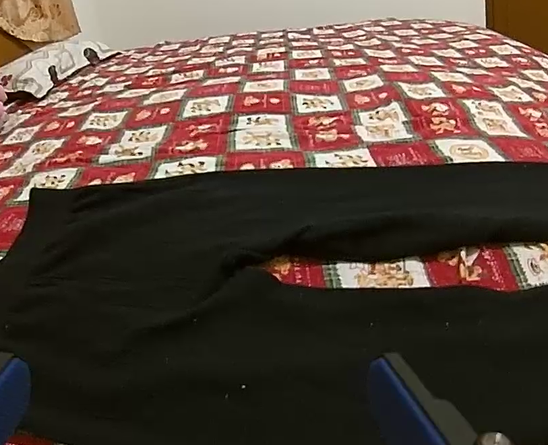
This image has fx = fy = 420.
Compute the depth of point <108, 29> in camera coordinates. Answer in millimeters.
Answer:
2149
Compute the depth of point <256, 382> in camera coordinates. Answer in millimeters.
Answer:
244
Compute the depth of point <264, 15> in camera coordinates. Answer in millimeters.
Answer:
2197
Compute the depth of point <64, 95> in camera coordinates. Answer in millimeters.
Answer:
959
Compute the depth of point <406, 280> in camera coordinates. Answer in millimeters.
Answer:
313
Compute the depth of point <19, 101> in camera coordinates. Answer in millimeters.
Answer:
972
